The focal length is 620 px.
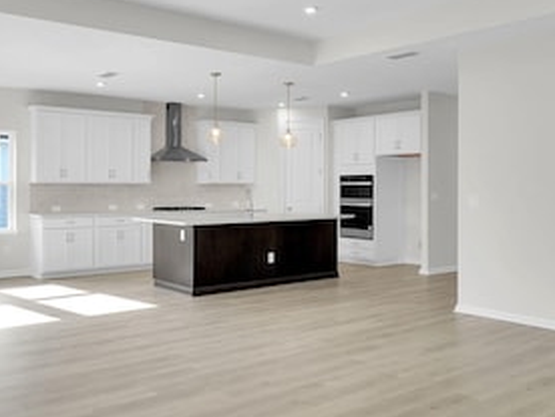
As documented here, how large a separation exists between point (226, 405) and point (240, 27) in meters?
3.98

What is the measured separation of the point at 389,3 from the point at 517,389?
11.2 ft

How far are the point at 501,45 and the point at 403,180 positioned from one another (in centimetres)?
454

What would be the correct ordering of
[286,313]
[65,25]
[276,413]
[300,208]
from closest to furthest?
[276,413], [65,25], [286,313], [300,208]

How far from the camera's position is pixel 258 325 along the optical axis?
222 inches

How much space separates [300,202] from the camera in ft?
36.0

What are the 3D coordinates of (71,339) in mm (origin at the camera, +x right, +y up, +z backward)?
(-1712, -1080, -5129)

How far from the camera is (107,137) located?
30.3 ft

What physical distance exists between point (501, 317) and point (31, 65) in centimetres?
567

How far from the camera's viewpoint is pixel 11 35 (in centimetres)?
549

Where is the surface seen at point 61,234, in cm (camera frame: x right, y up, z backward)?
(-303, -36, -861)

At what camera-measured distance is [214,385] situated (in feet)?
13.0

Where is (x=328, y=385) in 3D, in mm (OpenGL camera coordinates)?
(322, -1117, -3946)

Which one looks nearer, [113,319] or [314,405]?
[314,405]

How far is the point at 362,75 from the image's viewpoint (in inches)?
300

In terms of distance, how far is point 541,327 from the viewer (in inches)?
220

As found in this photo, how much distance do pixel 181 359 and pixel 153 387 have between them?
0.63m

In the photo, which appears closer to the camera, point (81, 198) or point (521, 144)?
point (521, 144)

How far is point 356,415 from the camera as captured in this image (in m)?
3.44

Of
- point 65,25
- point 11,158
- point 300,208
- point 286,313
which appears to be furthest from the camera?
point 300,208

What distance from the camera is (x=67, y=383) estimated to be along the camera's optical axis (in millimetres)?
3976

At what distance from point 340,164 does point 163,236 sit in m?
3.86

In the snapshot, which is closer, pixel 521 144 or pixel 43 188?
pixel 521 144
